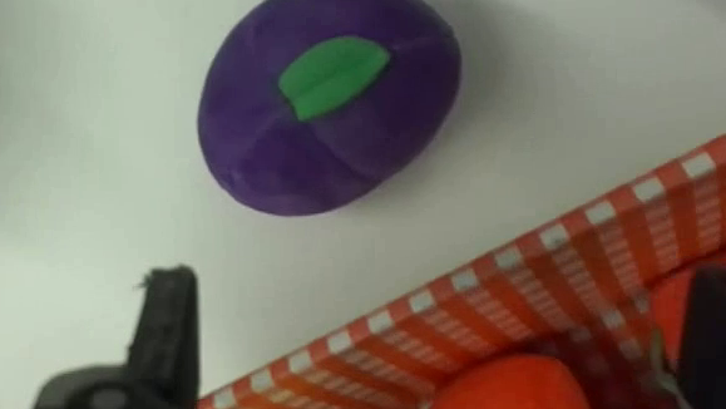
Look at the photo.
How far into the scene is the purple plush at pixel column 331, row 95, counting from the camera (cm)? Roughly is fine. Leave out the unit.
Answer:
25
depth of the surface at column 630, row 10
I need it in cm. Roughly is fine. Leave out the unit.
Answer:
30
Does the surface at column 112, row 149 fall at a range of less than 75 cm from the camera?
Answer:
yes
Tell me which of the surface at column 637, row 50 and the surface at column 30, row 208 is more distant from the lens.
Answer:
surface at column 30, row 208
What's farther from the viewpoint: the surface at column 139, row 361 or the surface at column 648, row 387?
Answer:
surface at column 648, row 387
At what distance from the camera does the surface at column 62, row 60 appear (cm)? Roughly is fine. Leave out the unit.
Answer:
34
